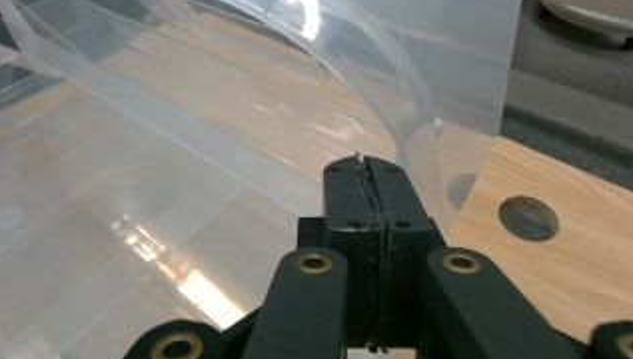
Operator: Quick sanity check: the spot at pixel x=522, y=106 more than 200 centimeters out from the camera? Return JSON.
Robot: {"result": false}
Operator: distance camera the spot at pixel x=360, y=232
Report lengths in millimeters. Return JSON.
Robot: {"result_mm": 83}
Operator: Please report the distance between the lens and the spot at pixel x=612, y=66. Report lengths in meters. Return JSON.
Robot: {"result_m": 1.483}
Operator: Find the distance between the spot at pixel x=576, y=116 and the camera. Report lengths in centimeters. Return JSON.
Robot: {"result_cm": 132.9}
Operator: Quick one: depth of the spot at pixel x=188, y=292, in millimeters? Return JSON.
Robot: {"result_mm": 329}
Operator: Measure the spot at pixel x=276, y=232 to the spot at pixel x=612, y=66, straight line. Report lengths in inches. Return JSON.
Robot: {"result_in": 63.6}
